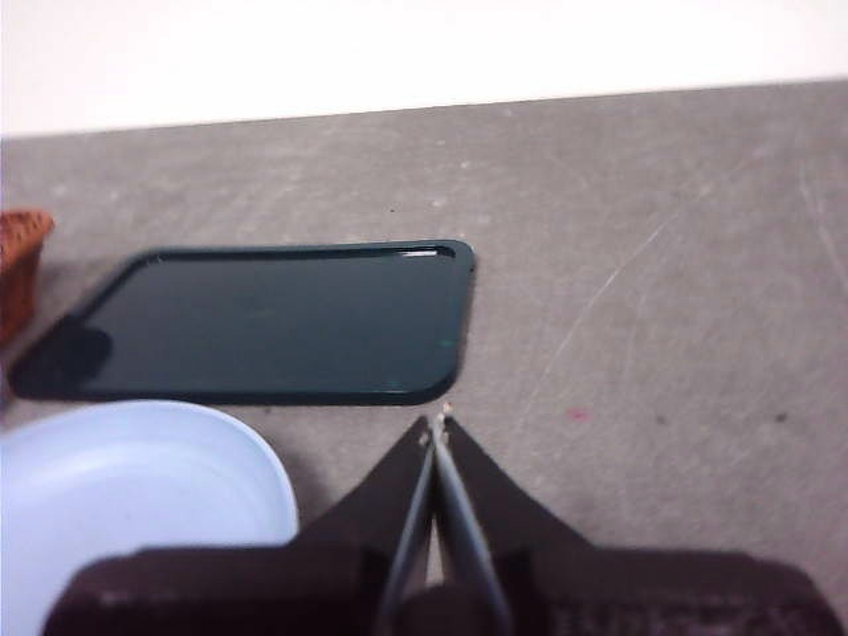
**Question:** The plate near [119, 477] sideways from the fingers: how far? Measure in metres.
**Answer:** Left by 0.151 metres

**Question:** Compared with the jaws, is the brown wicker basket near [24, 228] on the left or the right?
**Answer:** Left

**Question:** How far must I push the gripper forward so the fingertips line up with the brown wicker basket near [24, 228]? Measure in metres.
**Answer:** About 0.264 metres

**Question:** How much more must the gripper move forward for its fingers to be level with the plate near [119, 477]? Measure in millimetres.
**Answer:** About 136 millimetres

